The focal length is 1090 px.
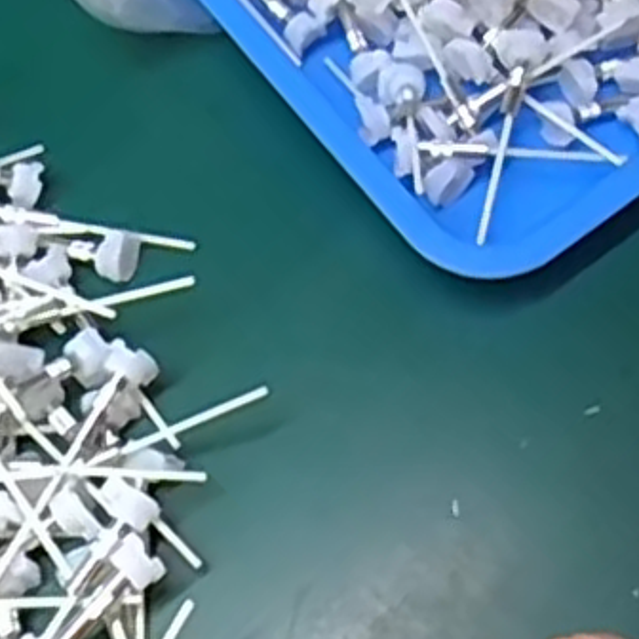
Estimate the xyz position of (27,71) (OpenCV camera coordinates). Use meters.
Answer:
(-0.127, -0.108, 0.478)

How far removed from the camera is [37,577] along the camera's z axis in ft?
1.20

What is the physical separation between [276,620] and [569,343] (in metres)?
0.14

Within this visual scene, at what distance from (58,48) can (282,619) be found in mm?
262

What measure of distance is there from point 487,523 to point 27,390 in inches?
6.33

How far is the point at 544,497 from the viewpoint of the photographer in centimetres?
36.7

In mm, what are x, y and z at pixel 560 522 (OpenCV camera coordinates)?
(79, 66, 363)

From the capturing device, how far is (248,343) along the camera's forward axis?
0.40 metres

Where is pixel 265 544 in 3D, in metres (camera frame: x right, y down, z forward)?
(-0.017, 0.073, 0.370)

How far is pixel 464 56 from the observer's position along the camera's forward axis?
411 millimetres

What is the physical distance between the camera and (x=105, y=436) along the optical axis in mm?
379

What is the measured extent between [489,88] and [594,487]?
6.13 inches

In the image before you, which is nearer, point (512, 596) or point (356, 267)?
point (512, 596)

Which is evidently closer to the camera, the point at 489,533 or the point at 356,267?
the point at 489,533

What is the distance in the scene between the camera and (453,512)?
14.45 inches

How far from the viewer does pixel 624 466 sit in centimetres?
37.0

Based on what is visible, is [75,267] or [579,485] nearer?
[579,485]

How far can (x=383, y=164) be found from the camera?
1.299 feet

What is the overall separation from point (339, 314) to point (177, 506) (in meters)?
0.09

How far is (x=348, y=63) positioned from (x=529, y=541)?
0.20 m

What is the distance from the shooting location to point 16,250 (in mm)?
411
